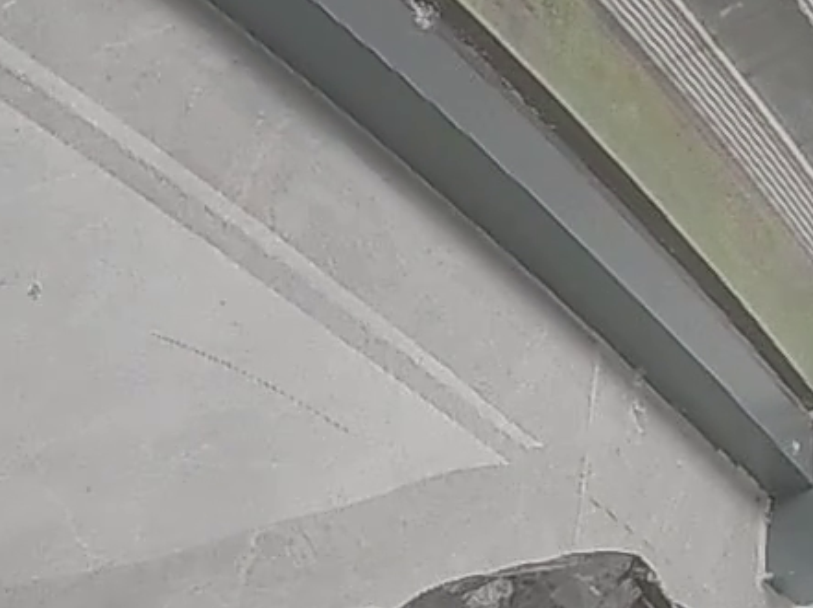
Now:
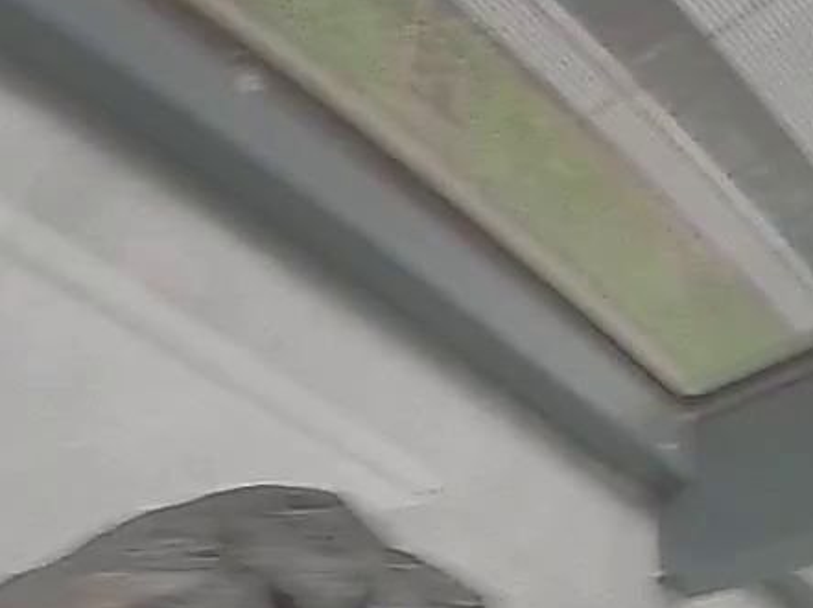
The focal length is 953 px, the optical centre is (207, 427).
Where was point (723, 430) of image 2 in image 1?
out of view
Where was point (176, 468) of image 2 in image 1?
[318, 439]
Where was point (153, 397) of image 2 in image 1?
[299, 357]
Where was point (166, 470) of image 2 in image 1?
[309, 440]
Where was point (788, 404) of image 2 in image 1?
out of view
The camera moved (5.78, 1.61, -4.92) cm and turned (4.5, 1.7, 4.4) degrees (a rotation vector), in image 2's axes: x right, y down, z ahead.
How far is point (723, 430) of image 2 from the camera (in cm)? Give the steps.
Same point in image 1: out of view, so can't triangulate
Depth ≈ 71.0 cm
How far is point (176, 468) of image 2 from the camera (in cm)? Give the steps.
Same point in image 1: (318, 439)
Lens distortion: small
Without the rotation = (318, 439) rotated by (-4.5, -1.7, -4.4) degrees = (293, 506)
Parallax in x = 293 - 176 = 117 px
Pixels from centre = 293 - 207 = 86 px
Depth = (focal length × move right - pixels from centre × move ahead) / parallax = (953 × 5.78 - 86 × (-4.92)) / 117 = (5508.34 - (-423.12)) / 117 = 5931.46 / 117 = 50.7 cm
